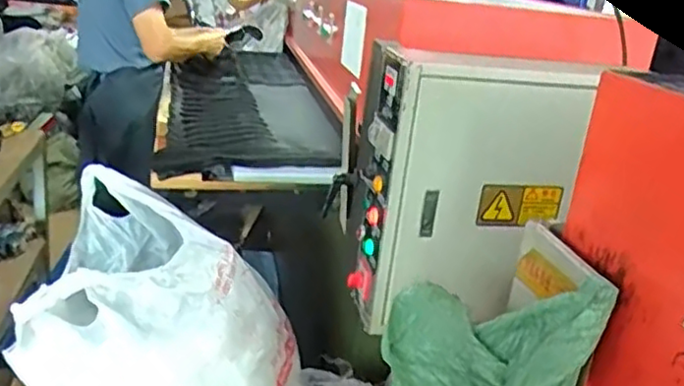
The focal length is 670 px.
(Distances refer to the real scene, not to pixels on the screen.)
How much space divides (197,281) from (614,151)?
87.1 cm

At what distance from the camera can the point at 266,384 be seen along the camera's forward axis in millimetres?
1323

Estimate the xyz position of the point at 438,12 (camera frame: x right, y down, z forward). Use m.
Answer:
(0.180, -0.335, 1.245)

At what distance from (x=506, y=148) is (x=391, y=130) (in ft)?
0.637

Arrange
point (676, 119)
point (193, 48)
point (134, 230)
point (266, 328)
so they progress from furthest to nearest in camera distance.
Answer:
point (193, 48) > point (134, 230) > point (266, 328) > point (676, 119)

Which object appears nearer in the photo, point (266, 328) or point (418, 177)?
point (418, 177)

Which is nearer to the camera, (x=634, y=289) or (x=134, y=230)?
(x=634, y=289)

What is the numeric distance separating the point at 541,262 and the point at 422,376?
0.192 meters

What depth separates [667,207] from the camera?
608 mm

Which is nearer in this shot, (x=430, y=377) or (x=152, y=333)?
(x=430, y=377)

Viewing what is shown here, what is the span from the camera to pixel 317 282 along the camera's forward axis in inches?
81.89

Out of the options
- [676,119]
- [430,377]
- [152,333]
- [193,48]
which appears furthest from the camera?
[193,48]

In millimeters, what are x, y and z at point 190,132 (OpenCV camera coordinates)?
(-394, -157, 1738)

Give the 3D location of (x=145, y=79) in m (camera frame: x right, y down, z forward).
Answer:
(-0.593, -0.343, 2.027)

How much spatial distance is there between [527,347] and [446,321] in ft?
0.368

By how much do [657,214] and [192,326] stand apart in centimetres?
89.0

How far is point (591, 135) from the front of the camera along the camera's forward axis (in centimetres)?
71.7

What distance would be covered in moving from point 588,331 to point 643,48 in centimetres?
83.6

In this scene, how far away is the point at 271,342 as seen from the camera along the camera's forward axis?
1.391m

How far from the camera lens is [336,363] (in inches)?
57.04

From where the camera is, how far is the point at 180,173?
149.8 cm

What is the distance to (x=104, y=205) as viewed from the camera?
1528 millimetres

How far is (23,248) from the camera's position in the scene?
168.9 centimetres
